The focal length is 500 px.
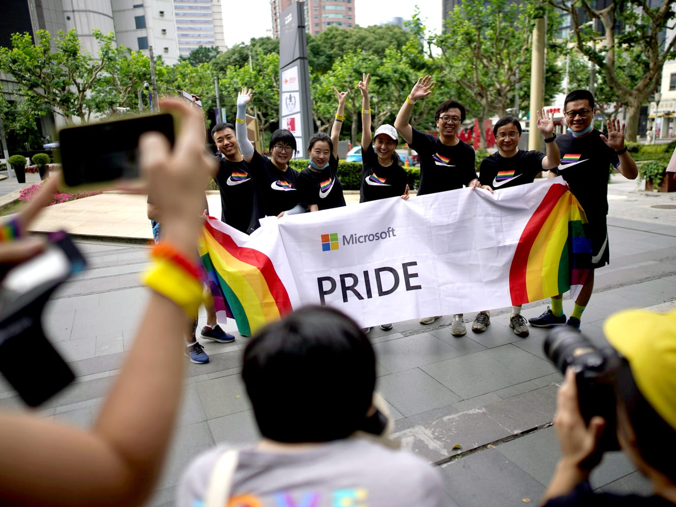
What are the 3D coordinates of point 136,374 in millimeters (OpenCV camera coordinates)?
(-280, 168, 705)

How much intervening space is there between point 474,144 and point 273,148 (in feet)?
99.2

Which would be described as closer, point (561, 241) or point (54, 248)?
point (54, 248)

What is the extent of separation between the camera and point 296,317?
995 millimetres

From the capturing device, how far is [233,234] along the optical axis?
4.04m

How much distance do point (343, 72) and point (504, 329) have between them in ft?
92.7

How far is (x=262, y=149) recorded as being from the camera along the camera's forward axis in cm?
3266

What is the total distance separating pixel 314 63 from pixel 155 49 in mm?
40280

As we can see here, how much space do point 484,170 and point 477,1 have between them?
1771cm

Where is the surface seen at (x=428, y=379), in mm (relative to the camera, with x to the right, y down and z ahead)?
(655, 912, 3625)

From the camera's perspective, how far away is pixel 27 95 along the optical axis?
27.9 m

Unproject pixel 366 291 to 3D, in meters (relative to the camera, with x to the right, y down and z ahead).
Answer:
(0.23, 0.31, 4.11)

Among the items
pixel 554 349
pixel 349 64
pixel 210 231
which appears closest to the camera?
pixel 554 349

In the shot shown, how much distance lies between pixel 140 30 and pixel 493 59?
2568 inches

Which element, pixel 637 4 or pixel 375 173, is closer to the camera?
pixel 375 173

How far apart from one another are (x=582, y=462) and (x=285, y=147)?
3746 millimetres

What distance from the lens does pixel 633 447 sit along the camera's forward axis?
1.01m

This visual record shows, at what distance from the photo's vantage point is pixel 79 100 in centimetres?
2595

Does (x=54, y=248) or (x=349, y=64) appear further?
(x=349, y=64)

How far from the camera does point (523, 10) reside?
55.9ft

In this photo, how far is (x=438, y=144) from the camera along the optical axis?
4376mm

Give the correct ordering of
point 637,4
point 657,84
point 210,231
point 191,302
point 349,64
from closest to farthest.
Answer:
point 191,302, point 210,231, point 637,4, point 657,84, point 349,64

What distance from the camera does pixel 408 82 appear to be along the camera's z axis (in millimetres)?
28076
